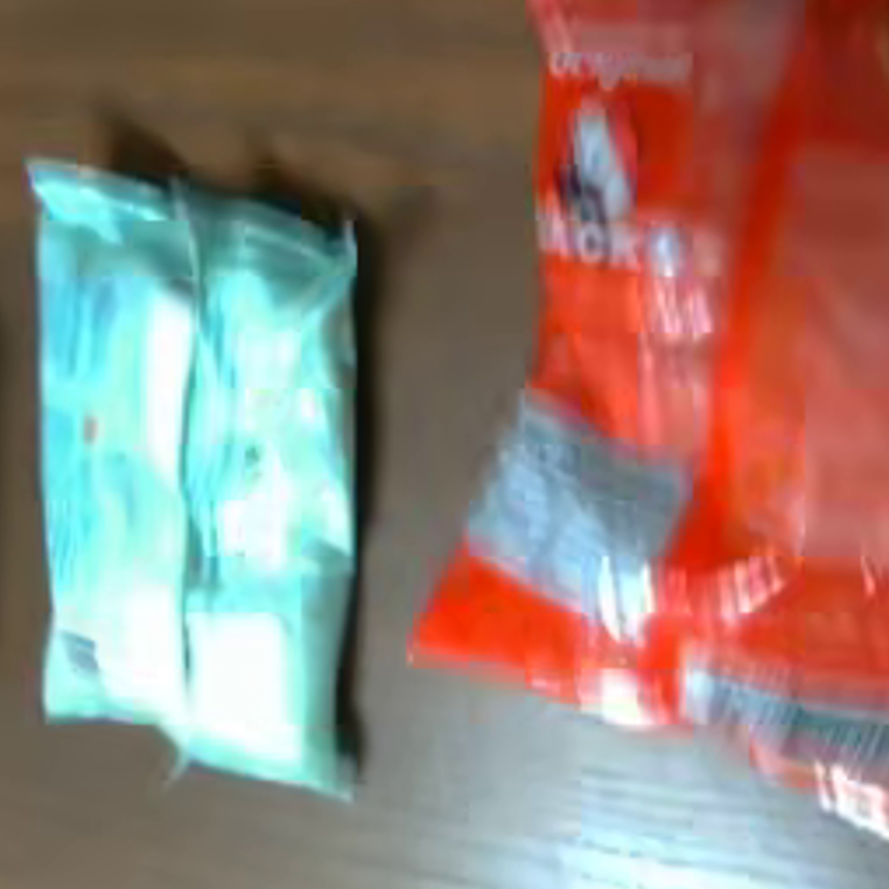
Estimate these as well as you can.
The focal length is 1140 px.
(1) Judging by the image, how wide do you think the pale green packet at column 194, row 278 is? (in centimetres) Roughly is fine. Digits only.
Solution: 7
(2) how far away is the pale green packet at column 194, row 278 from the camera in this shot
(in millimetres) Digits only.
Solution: 226
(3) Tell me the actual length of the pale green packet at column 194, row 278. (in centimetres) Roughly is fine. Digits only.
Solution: 13
